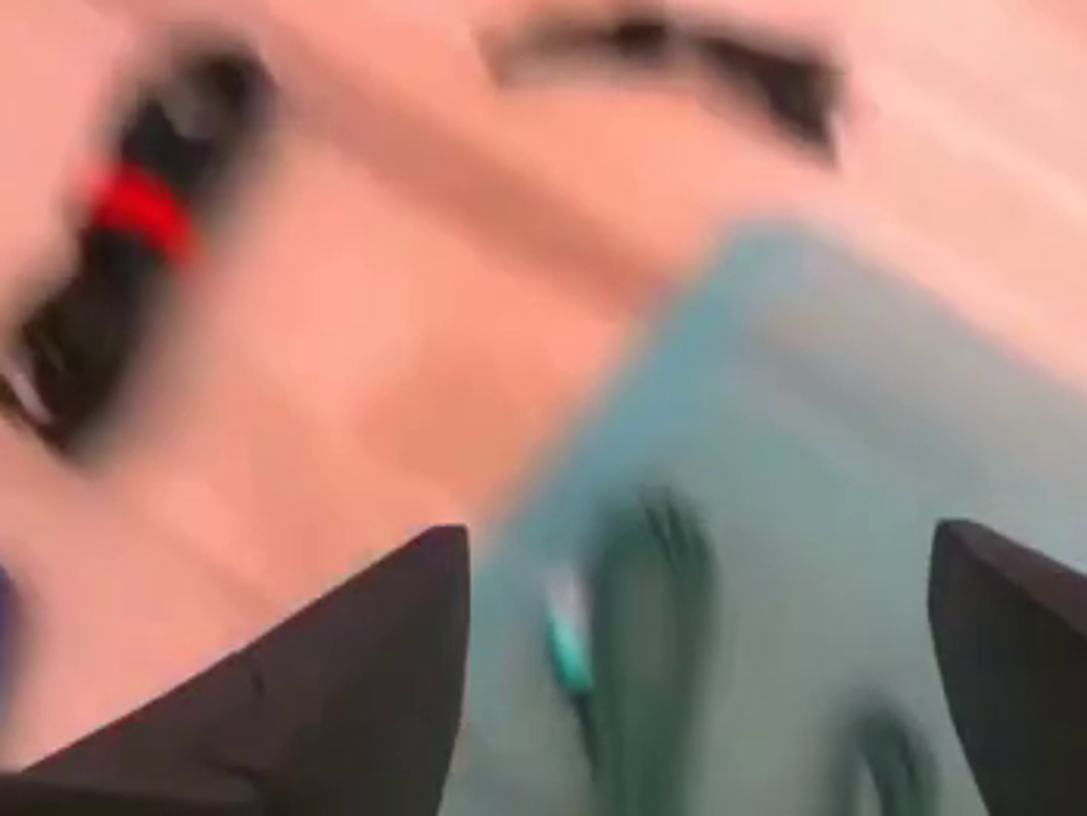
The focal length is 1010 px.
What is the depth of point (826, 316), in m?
0.290
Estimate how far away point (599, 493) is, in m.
0.261
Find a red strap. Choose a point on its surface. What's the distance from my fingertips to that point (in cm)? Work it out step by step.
Where the fingertips would meet: pixel (711, 564), depth ≈ 10.9 cm
Red strap: pixel (138, 210), depth ≈ 25.9 cm
Forward = object depth − fingertip depth = 25.9 − 10.9 = 15.0 cm
Right of the fingertips ≈ -13.3 cm
Down from the fingertips ≈ -6.5 cm
Straight-line distance = √(forward² + right² + down²) = √(15.0² + (-13.3)² + (-6.5)²) = 21.1 cm
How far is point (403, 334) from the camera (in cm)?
27.9
